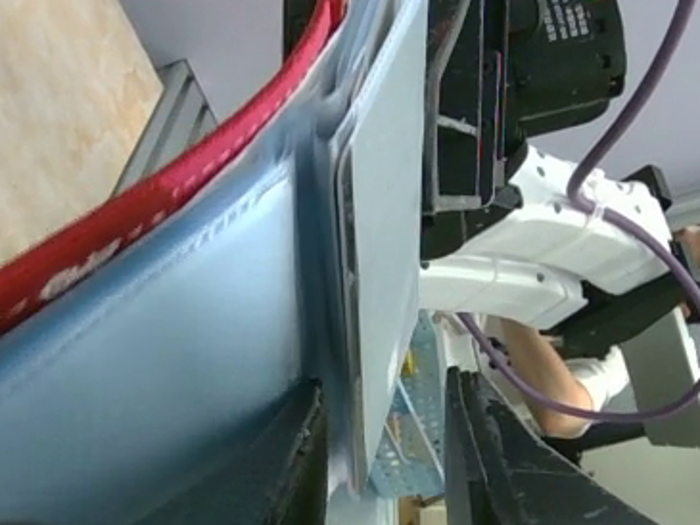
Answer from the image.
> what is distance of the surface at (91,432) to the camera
4 in
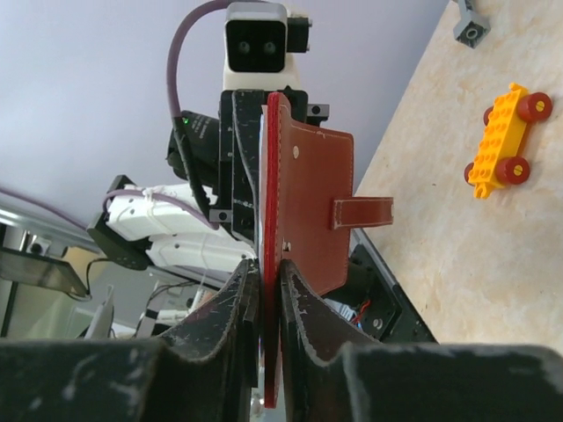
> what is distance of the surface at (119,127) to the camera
30 in
